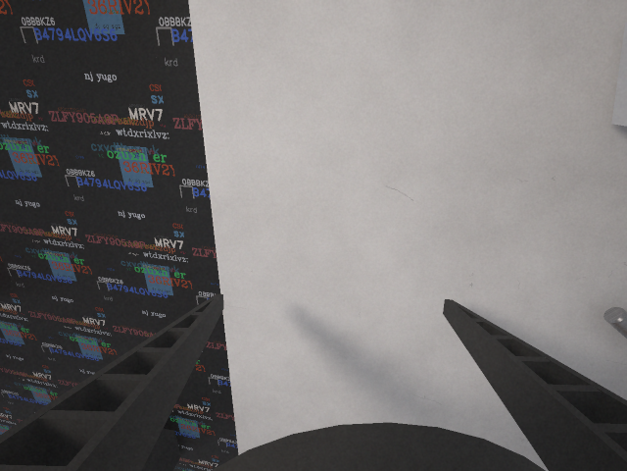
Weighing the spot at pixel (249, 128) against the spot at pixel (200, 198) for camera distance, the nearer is the spot at pixel (249, 128).
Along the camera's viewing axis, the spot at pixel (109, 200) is 0.964 m out.
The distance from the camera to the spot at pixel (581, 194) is 0.136 m.
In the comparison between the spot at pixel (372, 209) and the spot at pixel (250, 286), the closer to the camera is the spot at pixel (372, 209).
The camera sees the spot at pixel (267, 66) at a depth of 0.139 m.
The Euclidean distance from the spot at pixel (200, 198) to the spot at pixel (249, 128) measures 0.806 m.
